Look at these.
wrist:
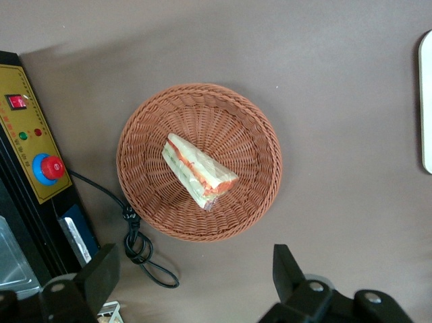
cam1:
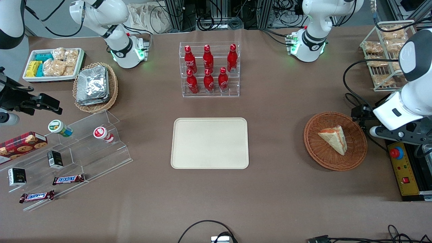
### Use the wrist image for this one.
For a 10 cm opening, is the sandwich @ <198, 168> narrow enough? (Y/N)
Y.

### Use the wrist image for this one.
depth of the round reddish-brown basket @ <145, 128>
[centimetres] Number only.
47.2

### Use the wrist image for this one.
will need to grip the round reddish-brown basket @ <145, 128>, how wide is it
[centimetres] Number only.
29.1

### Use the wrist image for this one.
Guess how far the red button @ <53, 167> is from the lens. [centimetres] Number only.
47.0

